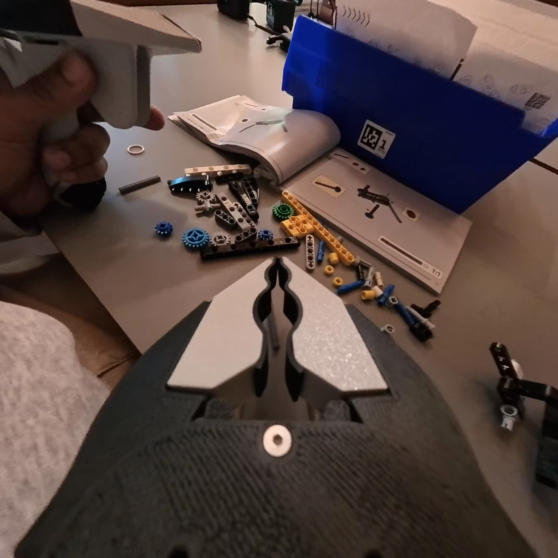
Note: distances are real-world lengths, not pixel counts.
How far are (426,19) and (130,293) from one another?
32.2 cm

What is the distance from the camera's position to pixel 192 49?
152 mm

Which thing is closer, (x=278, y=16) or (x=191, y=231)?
(x=191, y=231)

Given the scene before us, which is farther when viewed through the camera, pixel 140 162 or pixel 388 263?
pixel 140 162

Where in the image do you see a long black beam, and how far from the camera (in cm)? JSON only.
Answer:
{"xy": [250, 246], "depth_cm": 20.0}

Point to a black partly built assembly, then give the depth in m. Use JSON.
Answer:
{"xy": [513, 383], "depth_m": 0.154}

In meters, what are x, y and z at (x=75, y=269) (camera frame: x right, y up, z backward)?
(-0.152, 0.007, -0.176)

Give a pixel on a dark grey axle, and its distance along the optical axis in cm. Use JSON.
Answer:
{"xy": [139, 184], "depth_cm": 22.5}

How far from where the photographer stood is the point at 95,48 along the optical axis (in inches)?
5.50

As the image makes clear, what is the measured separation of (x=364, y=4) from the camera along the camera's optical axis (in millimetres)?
216

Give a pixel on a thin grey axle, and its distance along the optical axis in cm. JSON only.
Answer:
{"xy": [273, 332], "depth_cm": 16.9}

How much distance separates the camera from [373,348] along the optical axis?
7.6 centimetres

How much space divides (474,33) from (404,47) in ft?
0.199

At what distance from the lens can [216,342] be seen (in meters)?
0.077

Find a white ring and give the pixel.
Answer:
(135, 149)

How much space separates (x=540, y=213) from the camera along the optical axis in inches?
11.93

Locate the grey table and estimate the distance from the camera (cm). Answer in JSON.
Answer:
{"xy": [126, 266], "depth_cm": 18.2}

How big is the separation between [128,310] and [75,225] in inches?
3.86

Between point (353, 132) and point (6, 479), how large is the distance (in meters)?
0.383

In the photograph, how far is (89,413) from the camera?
10.8 centimetres

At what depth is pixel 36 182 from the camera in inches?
7.11

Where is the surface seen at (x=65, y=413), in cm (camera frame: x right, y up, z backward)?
(-8.9, -5.6, -9.7)

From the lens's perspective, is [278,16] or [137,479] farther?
[278,16]
